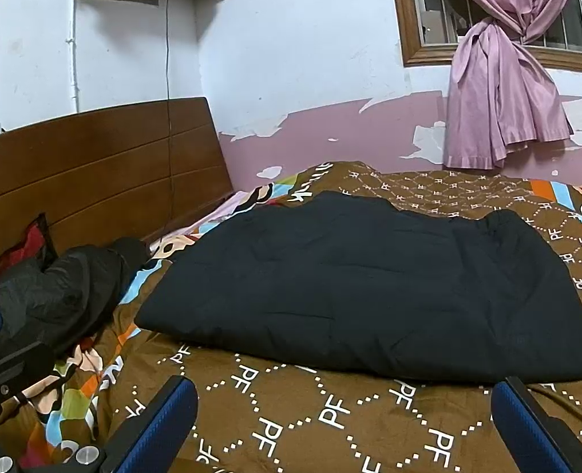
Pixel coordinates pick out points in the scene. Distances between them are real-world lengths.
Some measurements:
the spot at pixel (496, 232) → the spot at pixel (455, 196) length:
574 millimetres
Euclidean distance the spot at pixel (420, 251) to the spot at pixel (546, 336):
163 millimetres
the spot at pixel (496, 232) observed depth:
431 millimetres
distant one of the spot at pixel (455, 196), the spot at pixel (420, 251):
the spot at pixel (455, 196)
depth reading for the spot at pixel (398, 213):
458 millimetres
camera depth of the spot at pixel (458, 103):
1112 millimetres
